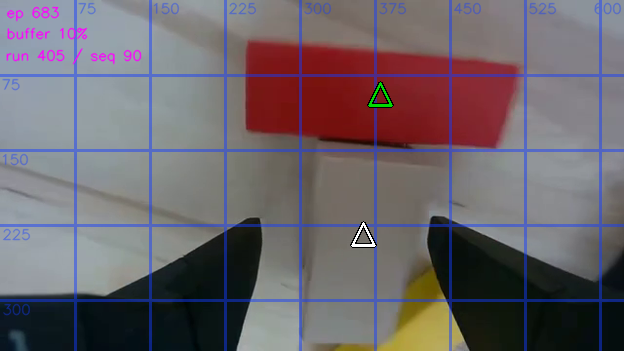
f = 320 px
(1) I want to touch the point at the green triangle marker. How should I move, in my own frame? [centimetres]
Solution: right: 0.8 centimetres, up: 4.6 centimetres and back: 0.3 centimetres
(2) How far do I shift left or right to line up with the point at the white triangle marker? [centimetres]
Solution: right: 0.4 centimetres
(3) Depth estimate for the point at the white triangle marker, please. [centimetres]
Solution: roughly 9.7 centimetres
